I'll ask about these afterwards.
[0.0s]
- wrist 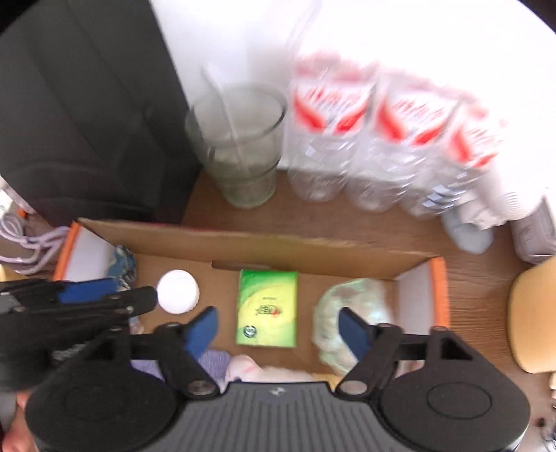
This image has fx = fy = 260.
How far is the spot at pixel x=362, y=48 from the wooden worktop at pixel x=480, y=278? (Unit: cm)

27.2cm

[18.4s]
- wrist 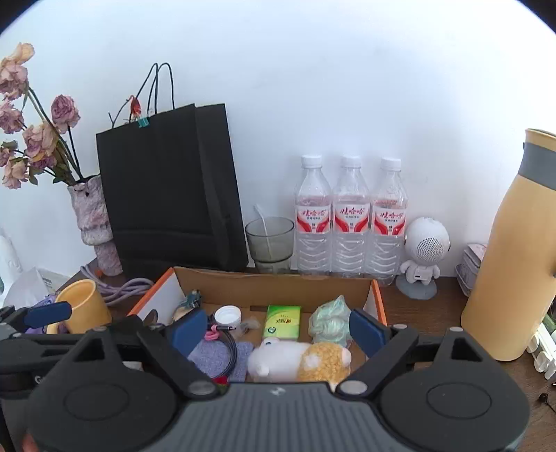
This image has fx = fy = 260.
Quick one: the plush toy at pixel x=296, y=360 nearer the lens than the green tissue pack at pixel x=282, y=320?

yes

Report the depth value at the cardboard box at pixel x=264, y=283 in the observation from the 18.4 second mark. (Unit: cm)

39.1cm

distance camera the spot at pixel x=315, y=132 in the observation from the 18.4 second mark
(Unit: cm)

39.3cm

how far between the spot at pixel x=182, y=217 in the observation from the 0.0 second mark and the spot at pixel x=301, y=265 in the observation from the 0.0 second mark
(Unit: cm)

14.5cm

